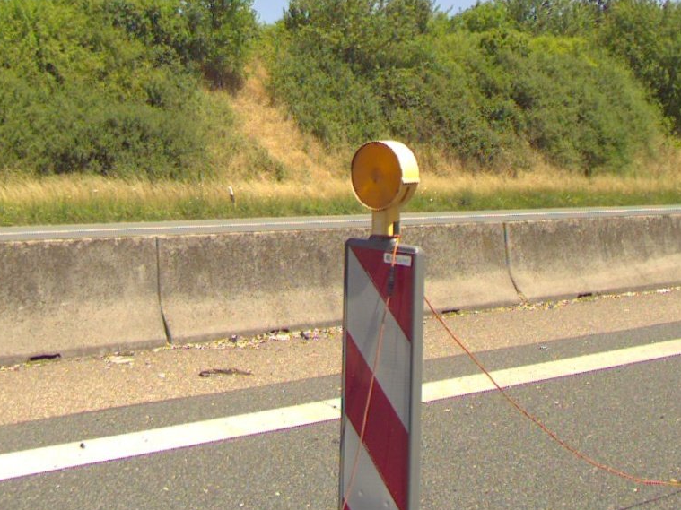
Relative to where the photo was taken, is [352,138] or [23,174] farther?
[352,138]

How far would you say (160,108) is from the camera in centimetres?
3022

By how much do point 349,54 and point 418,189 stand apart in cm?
1098

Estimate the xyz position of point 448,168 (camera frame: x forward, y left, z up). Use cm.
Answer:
(3879, -451, 360)

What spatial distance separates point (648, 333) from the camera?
7735mm

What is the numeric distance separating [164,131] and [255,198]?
4399 millimetres

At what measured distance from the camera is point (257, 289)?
24.2 feet

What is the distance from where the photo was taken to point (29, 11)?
101ft

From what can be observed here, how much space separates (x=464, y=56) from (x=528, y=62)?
12.3 ft

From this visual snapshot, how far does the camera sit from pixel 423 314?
26.8 feet

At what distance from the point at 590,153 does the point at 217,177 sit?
23908 millimetres

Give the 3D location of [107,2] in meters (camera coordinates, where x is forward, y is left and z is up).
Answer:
(32.82, 9.05, 9.42)

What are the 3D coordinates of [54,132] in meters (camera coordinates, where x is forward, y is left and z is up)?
(26.71, 9.02, 3.65)

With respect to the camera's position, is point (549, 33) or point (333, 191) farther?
point (549, 33)

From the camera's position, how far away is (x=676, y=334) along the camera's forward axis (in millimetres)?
7731

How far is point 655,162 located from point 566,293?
41.4m

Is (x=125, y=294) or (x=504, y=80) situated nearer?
(x=125, y=294)

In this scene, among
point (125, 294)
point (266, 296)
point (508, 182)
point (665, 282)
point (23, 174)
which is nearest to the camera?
point (125, 294)

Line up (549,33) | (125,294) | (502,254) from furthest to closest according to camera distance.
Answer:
1. (549,33)
2. (502,254)
3. (125,294)

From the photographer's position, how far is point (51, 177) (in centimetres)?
2617

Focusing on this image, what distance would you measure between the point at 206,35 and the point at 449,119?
11484mm

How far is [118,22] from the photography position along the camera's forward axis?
1237 inches

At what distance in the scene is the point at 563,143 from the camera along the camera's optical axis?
44384 millimetres
